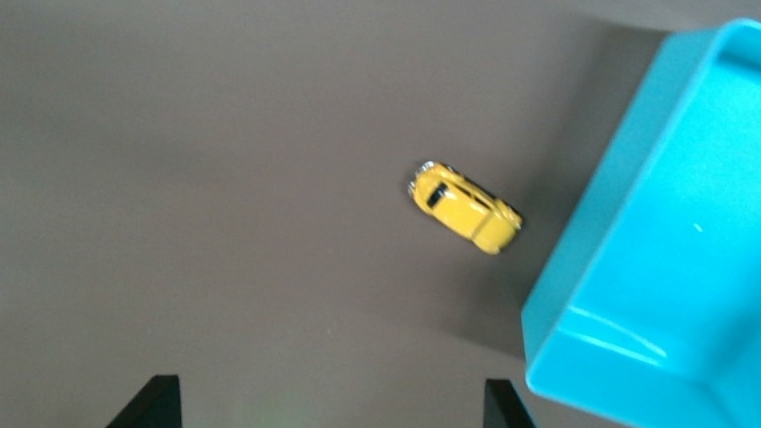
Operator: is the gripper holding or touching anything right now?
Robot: no, nothing between the fingers
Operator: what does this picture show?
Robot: a small yellow toy car sits on a plain grey surface next to a bright blue plastic bin, with two dark gripper tips at the bottom edge.
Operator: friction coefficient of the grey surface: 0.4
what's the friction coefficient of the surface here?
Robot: the surface's friction coefficient is 0.4.
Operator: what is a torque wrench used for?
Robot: it's used to tighten bolts or nuts to a specific torque.
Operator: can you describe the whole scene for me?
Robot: the camera is looking down at a plain grey surface with a yellow toy car near the middle. a bright blue open bin takes up the right side and casts a shadow toward the car. two black gripper fingertips poke in along the bottom edge.
Operator: Give the along-axis distance from the fingertip plane to the car located at (467, 207). (in m)
Robot: Around 0.300m
